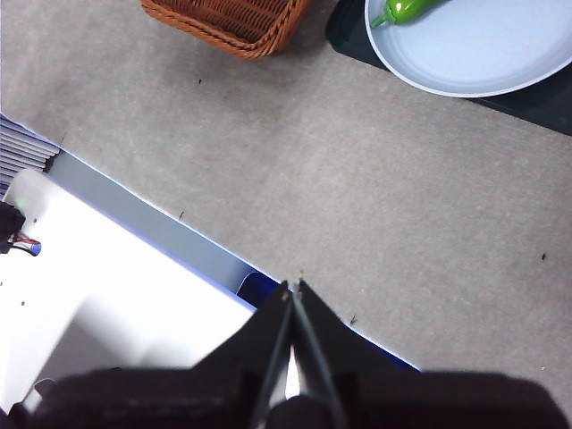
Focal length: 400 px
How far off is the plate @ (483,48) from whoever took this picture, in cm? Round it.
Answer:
The camera is 36 centimeters from the plate @ (483,48).
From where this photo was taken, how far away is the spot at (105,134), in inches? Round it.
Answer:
Close to 20 inches.
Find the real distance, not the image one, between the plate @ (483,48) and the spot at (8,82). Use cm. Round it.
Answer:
About 64 centimeters apart.
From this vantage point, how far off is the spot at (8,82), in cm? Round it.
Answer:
It's roughly 60 centimeters from the lens.
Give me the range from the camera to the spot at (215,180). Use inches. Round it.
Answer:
The camera is 17 inches from the spot at (215,180).
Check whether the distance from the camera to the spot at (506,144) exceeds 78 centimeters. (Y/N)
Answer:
N
